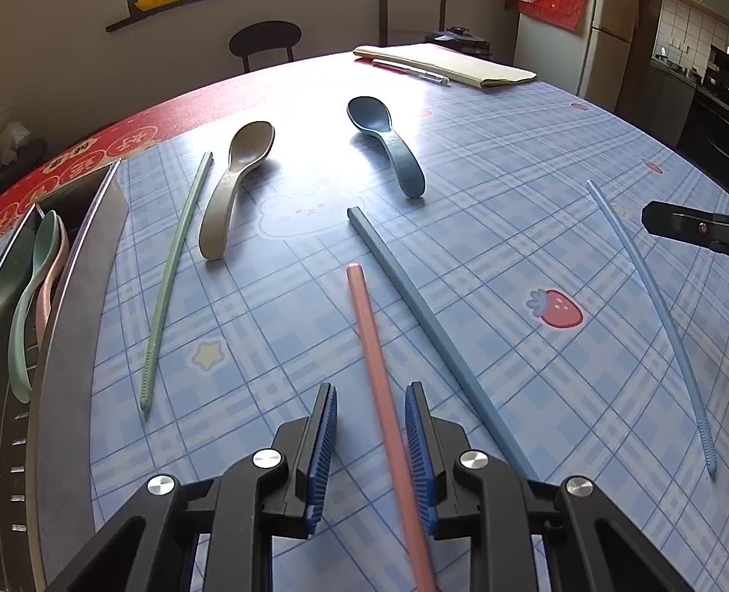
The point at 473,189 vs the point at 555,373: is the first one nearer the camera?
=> no
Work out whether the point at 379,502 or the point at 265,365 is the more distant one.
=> the point at 265,365
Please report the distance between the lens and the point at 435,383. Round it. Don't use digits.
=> fourteen centimetres
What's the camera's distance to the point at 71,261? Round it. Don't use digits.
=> thirteen centimetres
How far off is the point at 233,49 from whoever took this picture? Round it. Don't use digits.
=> ninety-one centimetres
